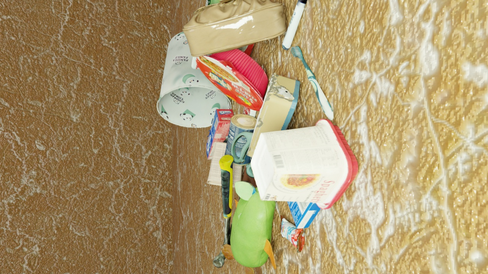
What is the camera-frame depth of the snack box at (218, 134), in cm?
114.5
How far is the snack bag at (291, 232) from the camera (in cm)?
66.9
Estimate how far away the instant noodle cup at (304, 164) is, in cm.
52.7
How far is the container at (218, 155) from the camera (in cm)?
97.0
